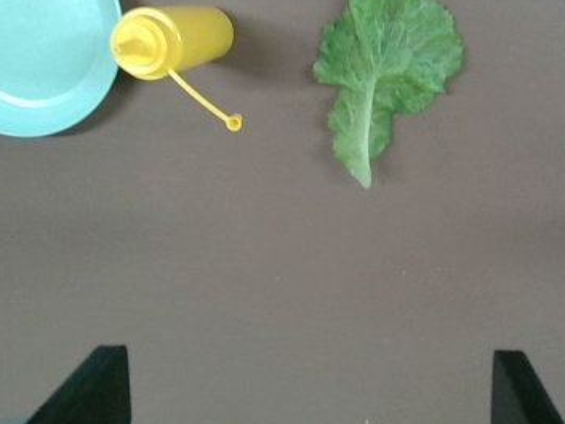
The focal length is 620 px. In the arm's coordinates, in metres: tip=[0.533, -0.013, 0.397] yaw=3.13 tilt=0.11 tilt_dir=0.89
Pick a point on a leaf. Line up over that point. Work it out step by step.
Leaf: pixel (391, 52)
Spot straight below the gripper: (371, 119)
Gap right in the picture ≈ 0.017 m
Gap up in the picture ≈ 0.056 m
Picture right, in the arm's axes = (cos(yaw), sin(yaw)) = (cos(3.13), sin(3.13)) = (-1.000, 0.012)
Picture up, in the arm's axes = (-sin(yaw), cos(yaw)) = (-0.012, -1.000)
Move = gap right · picture right + gap up · picture up = 0.017 · (-1.000, 0.012) + 0.056 · (-0.012, -1.000) = (-0.018, -0.056) m
Target = tip + move = (0.533, -0.013) + (-0.018, -0.056) = (0.515, -0.069) m
Length of the move = √((-0.018)² + (-0.056)²) = 0.059 m
Lined up before the move (within 0.02 m)? 0.059 ≥ 0.02, so no
